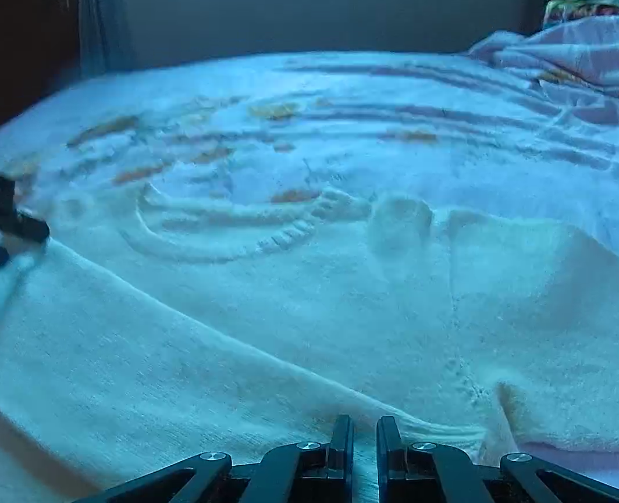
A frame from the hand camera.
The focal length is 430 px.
> distance camera the spot at pixel x=150, y=314
Give it in meters.
Approximately 0.216 m
> Quick one: depth of the spot at pixel x=248, y=217 (meters)?
Approximately 0.299 m
> From where this photo was taken, how far away is the spot at pixel x=507, y=315 (meters)?
Approximately 0.195 m
> From the camera's point of view, which is nearer: the spot at pixel x=427, y=106 or the spot at pixel x=376, y=0?
The spot at pixel x=427, y=106
> The spot at pixel x=256, y=206: more than 0.2 m from the lens or not? Yes or no?
Yes
> What's the depth to the spot at pixel x=434, y=391 (meters)?
Approximately 0.162 m
